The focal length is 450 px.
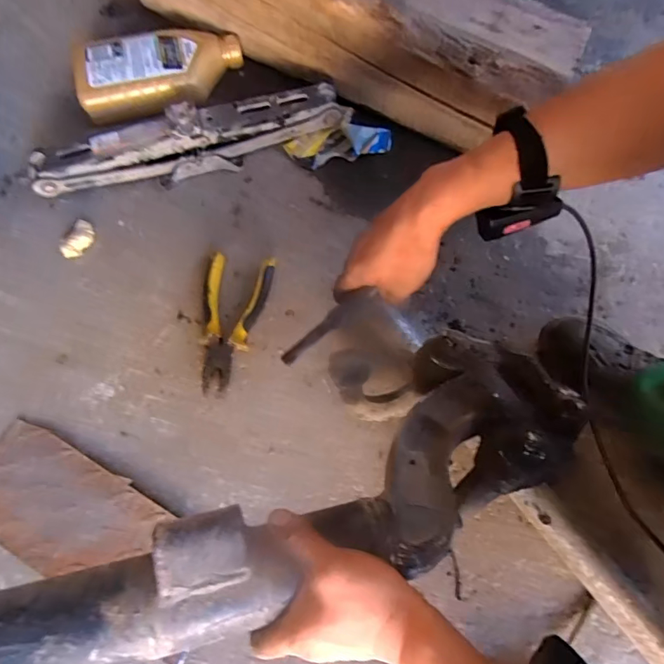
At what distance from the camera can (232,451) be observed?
532mm

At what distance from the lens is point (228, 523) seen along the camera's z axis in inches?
12.72

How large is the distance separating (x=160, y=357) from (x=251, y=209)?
23.3 cm

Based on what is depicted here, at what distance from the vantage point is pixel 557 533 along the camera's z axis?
1.566ft

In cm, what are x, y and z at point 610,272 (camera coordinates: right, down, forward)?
(37.8, -8.1, 61.1)

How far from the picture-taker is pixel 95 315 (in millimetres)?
574

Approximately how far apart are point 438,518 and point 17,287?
1.895 feet

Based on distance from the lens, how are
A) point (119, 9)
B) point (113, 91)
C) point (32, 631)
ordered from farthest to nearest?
point (119, 9) > point (113, 91) > point (32, 631)

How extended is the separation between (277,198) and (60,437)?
40.4 cm

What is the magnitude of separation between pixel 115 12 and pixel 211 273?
0.48 metres

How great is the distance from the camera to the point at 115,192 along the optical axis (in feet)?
2.03

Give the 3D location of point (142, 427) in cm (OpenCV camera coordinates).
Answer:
(-22.4, 11.3, 53.4)

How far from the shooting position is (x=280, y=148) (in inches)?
25.41

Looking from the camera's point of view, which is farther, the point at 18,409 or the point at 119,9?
the point at 119,9

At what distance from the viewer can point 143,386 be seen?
549 mm

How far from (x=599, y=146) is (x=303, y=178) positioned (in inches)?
15.77

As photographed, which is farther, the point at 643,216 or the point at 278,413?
the point at 643,216

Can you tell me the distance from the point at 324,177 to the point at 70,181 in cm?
33.3

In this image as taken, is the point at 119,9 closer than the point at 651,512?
No

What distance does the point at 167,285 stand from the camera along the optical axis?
58.9 centimetres

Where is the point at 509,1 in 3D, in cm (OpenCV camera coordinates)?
(21.5, -40.0, 54.7)

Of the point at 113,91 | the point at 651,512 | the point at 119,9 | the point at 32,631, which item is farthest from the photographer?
the point at 119,9

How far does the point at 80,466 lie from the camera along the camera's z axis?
513 millimetres
